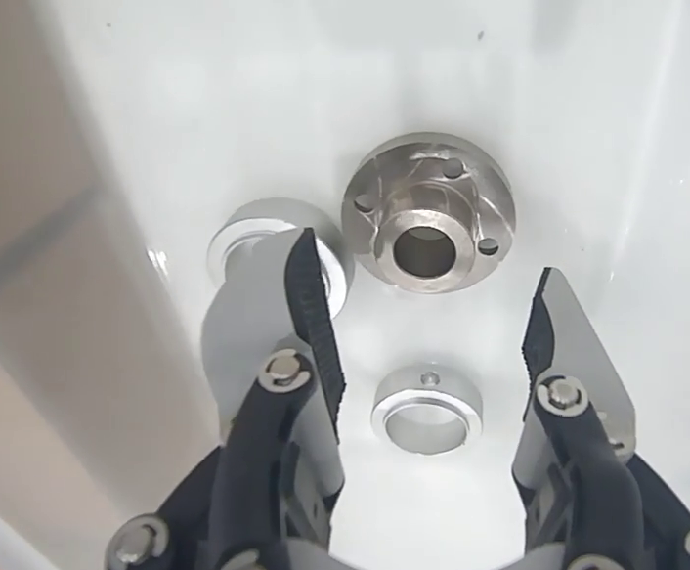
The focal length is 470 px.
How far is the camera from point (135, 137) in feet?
0.53

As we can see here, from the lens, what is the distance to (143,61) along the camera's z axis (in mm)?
145

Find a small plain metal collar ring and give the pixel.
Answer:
(429, 421)

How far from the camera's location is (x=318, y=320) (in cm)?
11.6

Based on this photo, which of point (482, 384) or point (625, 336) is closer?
point (625, 336)

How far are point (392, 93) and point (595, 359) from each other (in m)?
0.09

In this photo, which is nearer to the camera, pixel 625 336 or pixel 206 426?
pixel 625 336

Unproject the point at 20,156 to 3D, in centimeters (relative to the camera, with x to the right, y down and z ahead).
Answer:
(-9.1, -3.6, 14.2)

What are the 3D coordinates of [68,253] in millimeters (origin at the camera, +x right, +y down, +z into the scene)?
(-88, -10, 162)

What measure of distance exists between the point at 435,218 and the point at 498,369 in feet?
0.31

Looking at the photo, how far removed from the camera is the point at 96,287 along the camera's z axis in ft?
0.57

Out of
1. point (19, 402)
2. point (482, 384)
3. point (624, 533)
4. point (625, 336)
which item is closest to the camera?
point (624, 533)

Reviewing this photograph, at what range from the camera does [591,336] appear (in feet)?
0.33

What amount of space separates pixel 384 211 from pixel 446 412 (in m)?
0.11

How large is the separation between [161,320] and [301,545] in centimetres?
15.6

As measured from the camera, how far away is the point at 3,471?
141 mm

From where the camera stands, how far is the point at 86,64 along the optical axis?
149 mm

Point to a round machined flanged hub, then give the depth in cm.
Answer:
[429,211], 12.7 cm

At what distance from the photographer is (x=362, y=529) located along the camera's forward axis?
0.30 m
